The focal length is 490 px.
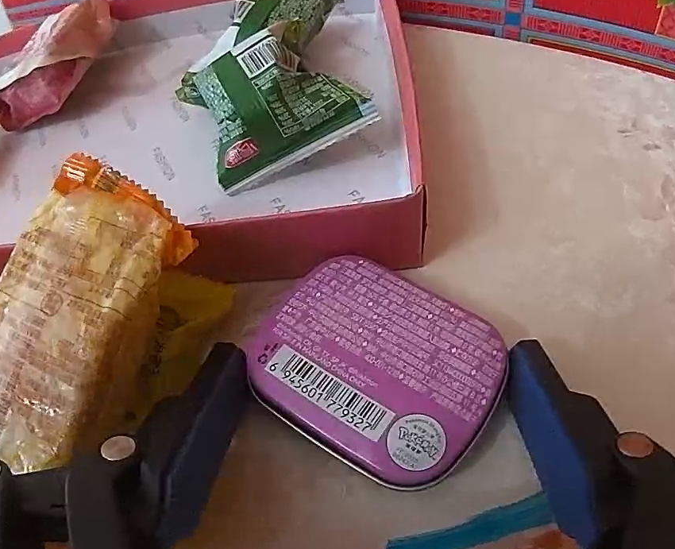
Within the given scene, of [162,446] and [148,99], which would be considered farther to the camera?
[148,99]

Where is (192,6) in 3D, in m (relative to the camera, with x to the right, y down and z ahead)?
(-0.082, -0.142, 0.229)

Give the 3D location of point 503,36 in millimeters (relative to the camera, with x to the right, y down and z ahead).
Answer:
(84, -121, 217)

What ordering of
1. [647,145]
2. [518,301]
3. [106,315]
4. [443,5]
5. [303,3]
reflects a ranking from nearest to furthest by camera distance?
[106,315]
[518,301]
[647,145]
[303,3]
[443,5]

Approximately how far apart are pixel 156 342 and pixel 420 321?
0.067 m

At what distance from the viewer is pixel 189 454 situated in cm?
8.3

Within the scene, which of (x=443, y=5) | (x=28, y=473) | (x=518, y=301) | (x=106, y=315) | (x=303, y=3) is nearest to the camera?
(x=28, y=473)

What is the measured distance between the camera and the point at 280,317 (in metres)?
0.119

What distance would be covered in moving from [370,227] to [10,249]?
10.9 centimetres

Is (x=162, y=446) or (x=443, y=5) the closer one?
(x=162, y=446)

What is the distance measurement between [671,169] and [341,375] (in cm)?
14.9

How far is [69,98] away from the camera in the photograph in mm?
220

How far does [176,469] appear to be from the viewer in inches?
3.03

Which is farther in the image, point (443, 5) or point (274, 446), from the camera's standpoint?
point (443, 5)

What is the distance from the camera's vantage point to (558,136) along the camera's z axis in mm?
169

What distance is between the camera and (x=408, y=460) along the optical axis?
0.100 meters

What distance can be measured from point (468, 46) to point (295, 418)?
0.620 ft

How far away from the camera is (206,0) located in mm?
226

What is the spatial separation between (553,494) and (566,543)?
2.4cm

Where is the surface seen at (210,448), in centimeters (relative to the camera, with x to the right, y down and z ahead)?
(-2.6, 3.6, 9.3)

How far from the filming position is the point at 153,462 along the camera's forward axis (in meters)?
0.077

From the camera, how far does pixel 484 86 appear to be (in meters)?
0.190

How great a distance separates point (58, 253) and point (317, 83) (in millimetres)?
98
